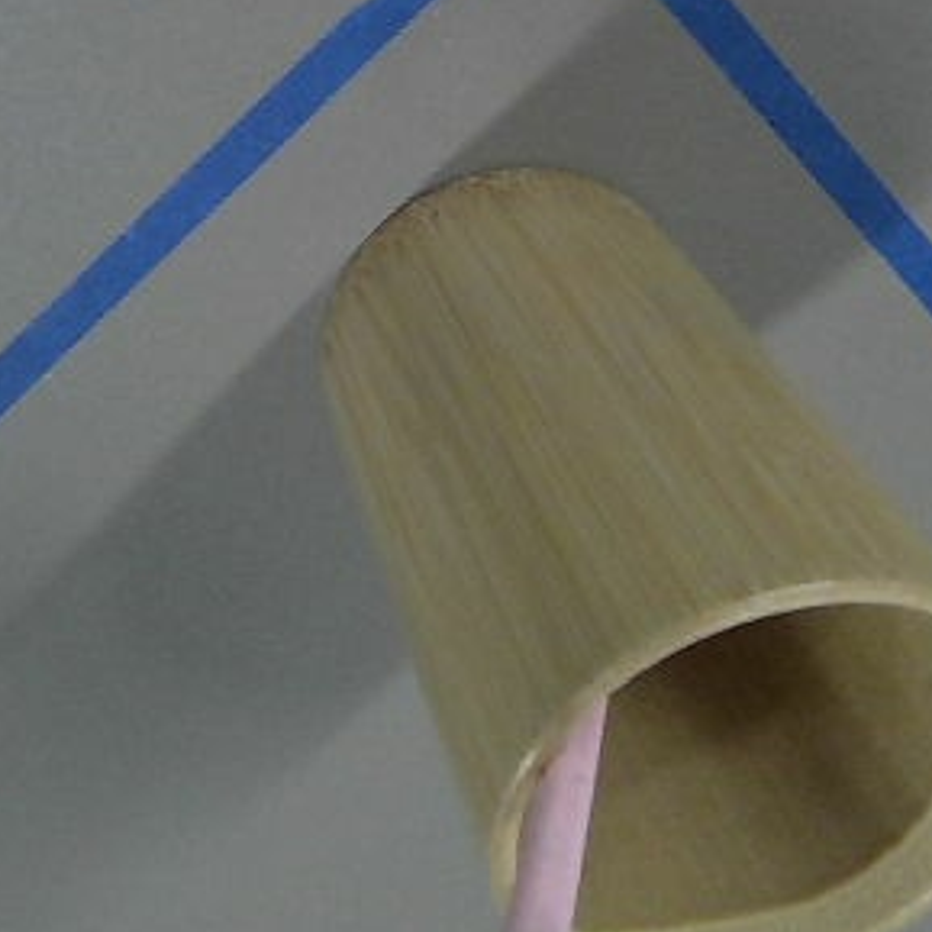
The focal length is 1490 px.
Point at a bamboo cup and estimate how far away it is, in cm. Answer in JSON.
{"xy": [627, 530], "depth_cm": 20.1}
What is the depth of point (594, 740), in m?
0.192
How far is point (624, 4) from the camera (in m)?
0.283
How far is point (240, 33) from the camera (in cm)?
27.0
